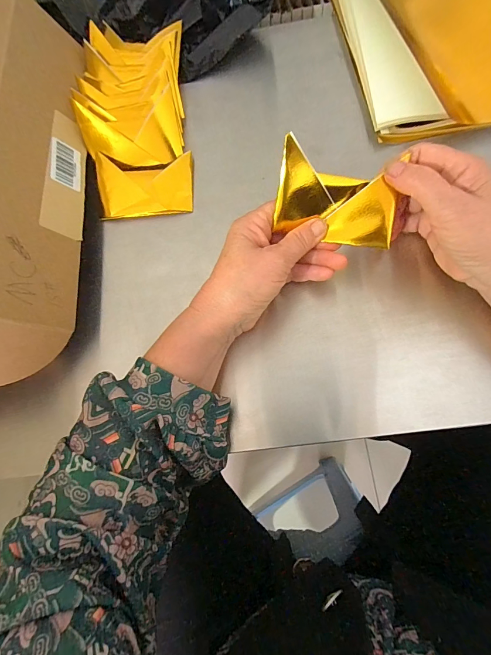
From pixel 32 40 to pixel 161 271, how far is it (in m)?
0.26

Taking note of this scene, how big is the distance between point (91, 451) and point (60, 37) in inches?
17.13

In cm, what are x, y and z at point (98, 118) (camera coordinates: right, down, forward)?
(-15.6, -22.3, 35.6)

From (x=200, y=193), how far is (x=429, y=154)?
21.7 cm

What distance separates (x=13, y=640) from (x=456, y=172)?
40.3cm

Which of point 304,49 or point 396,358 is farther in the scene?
point 304,49

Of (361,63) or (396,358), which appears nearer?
(396,358)

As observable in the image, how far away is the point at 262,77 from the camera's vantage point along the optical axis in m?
0.40

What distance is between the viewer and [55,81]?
347 mm

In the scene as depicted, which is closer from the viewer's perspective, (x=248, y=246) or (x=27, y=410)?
(x=248, y=246)

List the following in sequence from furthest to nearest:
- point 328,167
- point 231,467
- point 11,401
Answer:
point 231,467 > point 11,401 > point 328,167

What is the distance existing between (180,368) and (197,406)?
0.03 m

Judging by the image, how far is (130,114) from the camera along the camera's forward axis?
36.5cm

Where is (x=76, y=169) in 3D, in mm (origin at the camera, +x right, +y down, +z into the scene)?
(-174, -163, 344)

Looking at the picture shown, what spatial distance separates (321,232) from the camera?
28.0 cm

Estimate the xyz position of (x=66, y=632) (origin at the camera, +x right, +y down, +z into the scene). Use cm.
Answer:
(-9.8, 16.7, 18.3)

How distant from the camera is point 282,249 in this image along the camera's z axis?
259 millimetres

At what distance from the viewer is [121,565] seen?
216 millimetres

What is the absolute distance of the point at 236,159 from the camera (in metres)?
0.36

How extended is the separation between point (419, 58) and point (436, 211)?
0.20 m

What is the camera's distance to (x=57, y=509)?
218 mm

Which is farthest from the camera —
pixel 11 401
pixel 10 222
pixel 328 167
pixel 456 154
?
pixel 11 401

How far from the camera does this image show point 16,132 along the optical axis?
303 mm
